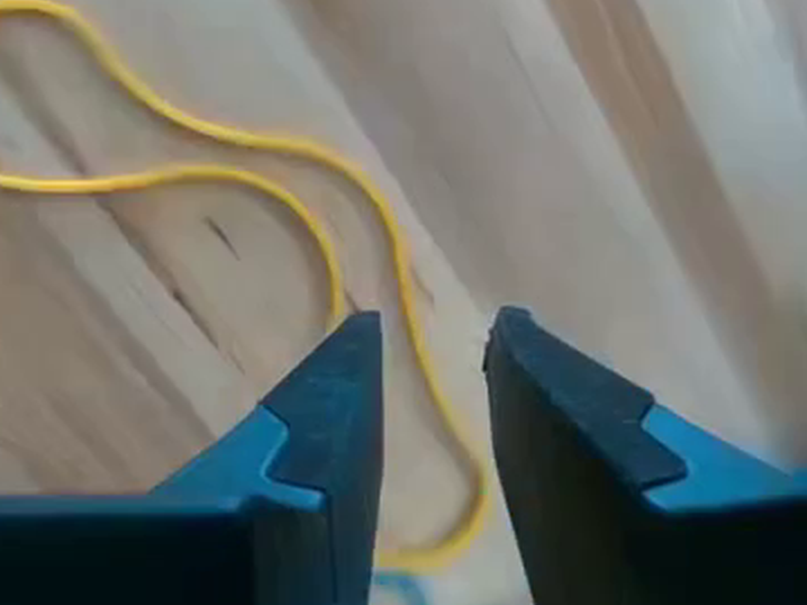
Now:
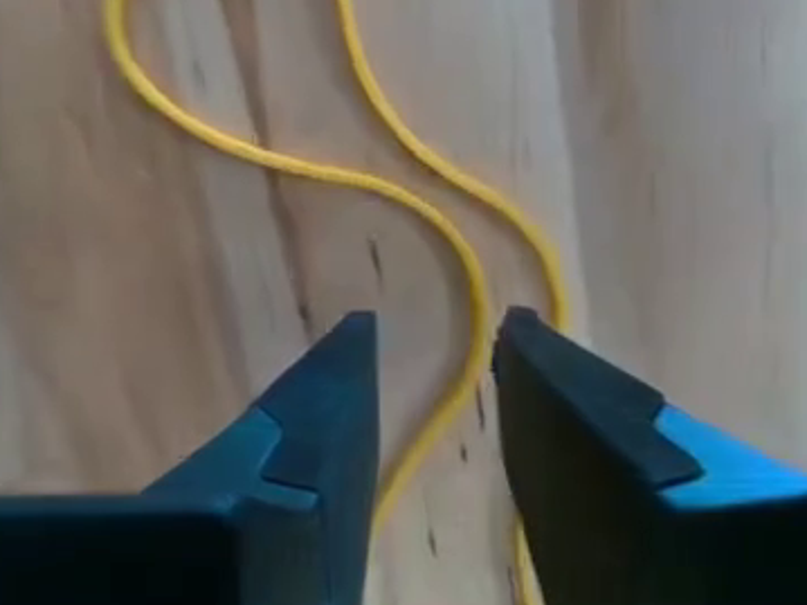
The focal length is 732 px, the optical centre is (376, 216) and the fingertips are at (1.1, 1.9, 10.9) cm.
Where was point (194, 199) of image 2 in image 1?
[44, 239]
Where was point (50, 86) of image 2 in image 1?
out of view
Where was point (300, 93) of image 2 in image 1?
[95, 124]
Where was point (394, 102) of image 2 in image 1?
[174, 102]
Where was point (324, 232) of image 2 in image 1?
[164, 225]
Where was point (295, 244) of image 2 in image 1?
[144, 243]
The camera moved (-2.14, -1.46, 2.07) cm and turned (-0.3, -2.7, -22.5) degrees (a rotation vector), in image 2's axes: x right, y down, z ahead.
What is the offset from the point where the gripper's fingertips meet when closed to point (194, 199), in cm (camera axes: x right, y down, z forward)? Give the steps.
In image 1: (44, 239)
Lens distortion: small
With the camera's turn undone = (44, 239) rotated by (0.3, 2.7, 22.5) degrees = (101, 115)
Parallax in x = 101 - 194 = -93 px
Pixels from centre = 101 - 376 = -275 px
Depth = (focal length * move right - pixels from centre * move ahead) / parallax = (732 * (-2.14) - (-275) * 2.07) / (-93) = (-1566.48 - (-569.25)) / (-93) = -997.23 / (-93) = 10.7 cm
Right of the camera = (x - centre x) * depth / focal length = (194 - 376) * 10.7 / 732 = -2.7 cm
Down from the camera = (y - centre y) * depth / focal length = (199 - 216) * 10.7 / 732 = -0.2 cm
From the fingertips = (right, down, depth) - fingertips = (-2.7, -0.2, 10.7) - (1.1, 1.9, 10.9) = (-3.8, -2.1, -0.2) cm
Between the fingers? no
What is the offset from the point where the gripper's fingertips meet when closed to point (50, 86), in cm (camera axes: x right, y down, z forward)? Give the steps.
In image 1: out of view, so can't triangulate
Depth by eye ≈ 10.0 cm
Right of the camera = (x - centre x) * depth / focal length = (50 - 376) * 10.0 / 732 = -4.5 cm
Down from the camera = (y - centre y) * depth / focal length = (86 - 216) * 10.0 / 732 = -1.8 cm
From the fingertips = (right, down, depth) - fingertips = (-4.5, -1.8, 10.0) - (1.1, 1.9, 10.9) = (-5.6, -3.7, -0.9) cm
Between the fingers? no
